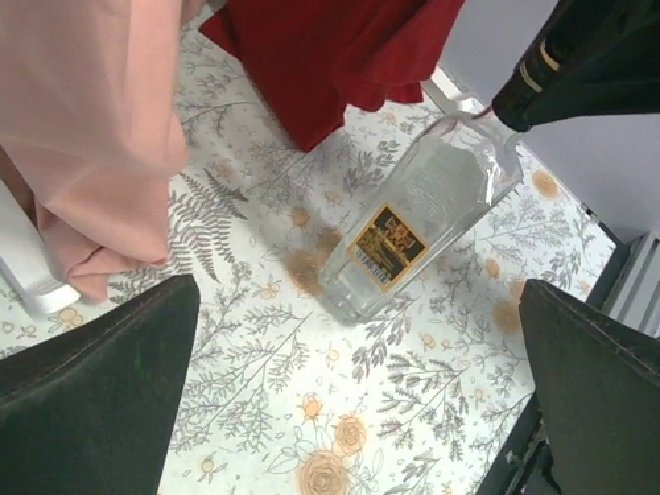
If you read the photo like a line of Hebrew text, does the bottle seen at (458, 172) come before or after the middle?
before
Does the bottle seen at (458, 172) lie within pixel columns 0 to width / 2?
no
